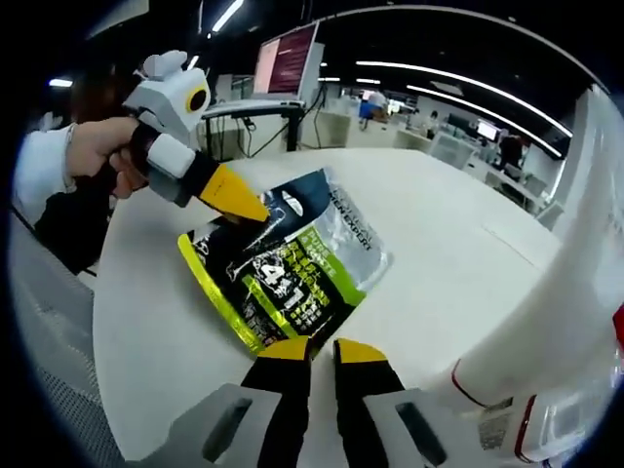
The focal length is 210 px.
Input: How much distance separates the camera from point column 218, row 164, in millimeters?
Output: 114
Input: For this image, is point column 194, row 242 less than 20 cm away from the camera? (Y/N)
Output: Y
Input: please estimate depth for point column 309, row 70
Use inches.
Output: 15
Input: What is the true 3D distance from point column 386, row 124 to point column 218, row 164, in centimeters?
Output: 271
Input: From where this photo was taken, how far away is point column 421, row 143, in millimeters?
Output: 2090
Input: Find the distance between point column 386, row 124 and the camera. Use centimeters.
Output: 223
